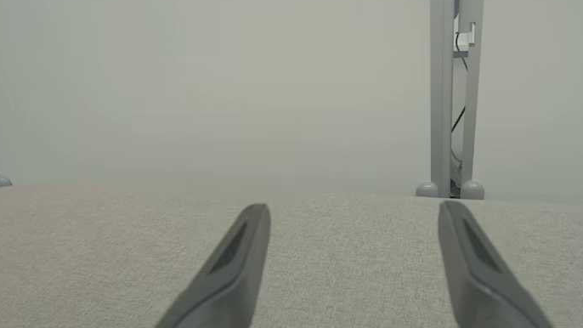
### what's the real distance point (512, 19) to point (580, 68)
roughly 126 mm

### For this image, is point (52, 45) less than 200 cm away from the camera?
Yes

